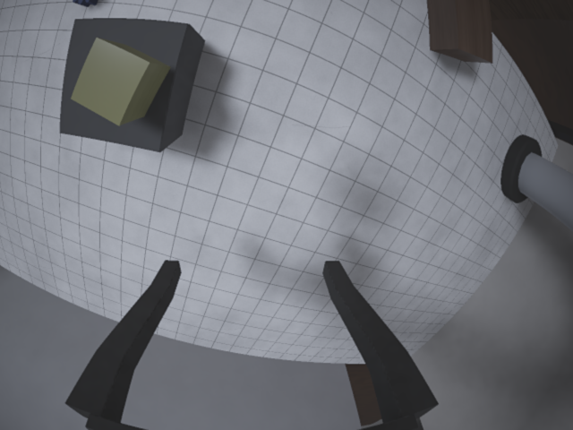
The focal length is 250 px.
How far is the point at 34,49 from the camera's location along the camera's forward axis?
4.02 inches

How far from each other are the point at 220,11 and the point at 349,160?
6.12 inches

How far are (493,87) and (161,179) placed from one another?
34.8 centimetres

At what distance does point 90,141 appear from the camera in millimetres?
159

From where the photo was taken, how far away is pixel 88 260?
0.21 m

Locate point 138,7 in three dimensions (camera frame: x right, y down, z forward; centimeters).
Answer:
(-10.3, -15.6, 11.7)

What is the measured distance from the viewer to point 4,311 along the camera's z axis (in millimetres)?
259

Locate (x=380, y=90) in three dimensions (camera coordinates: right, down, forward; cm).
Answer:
(7.8, -10.0, 17.7)

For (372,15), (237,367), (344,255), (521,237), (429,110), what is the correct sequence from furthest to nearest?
(237,367) > (521,237) > (344,255) > (429,110) > (372,15)

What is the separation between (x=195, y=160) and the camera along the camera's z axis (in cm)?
18.5

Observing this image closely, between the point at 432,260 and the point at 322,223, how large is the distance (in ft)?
0.56

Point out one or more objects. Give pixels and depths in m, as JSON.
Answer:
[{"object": "box", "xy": [166, 100], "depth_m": 0.113}, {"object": "block", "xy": [457, 33], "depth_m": 0.125}, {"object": "cube", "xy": [118, 81], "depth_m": 0.078}]

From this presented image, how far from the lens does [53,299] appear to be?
371 millimetres

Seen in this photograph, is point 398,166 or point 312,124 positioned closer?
point 312,124

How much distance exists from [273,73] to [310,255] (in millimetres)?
169

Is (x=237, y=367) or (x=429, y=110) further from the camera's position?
(x=237, y=367)

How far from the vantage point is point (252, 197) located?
208 mm

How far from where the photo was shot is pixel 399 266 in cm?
27.6
